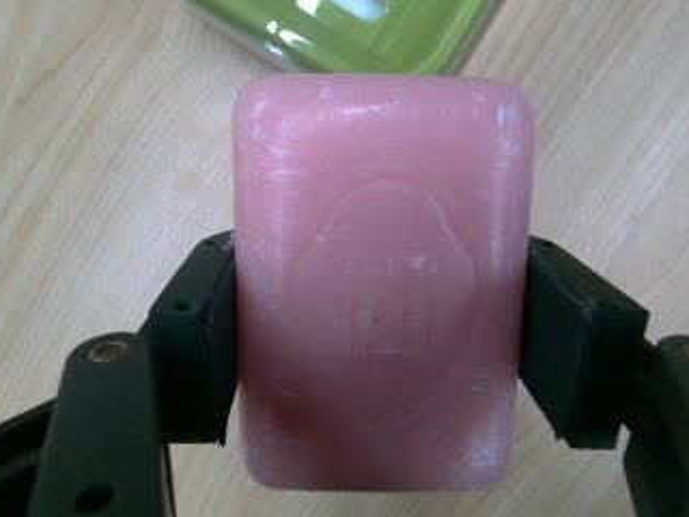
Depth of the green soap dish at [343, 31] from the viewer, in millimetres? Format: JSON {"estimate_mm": 144}
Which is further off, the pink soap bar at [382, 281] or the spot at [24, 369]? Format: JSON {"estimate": "spot at [24, 369]"}
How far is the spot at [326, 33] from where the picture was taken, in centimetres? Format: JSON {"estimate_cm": 13}
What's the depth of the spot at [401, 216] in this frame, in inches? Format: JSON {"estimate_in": 3}
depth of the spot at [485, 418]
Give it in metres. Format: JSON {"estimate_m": 0.08}
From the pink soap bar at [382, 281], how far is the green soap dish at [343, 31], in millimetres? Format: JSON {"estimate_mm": 100}
